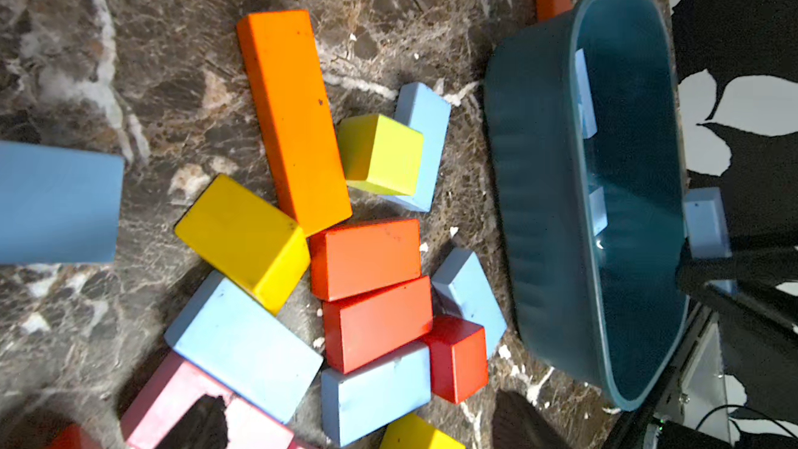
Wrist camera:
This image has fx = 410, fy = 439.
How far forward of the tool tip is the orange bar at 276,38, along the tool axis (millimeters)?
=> 111 mm
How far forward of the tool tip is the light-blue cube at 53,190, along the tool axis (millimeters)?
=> 35 mm
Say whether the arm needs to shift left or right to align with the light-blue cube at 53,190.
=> Left
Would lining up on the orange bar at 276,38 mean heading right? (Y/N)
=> N
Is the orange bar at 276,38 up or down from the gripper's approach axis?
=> Up
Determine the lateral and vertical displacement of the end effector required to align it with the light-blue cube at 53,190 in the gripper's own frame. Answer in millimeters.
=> Left: 81 mm; up: 35 mm
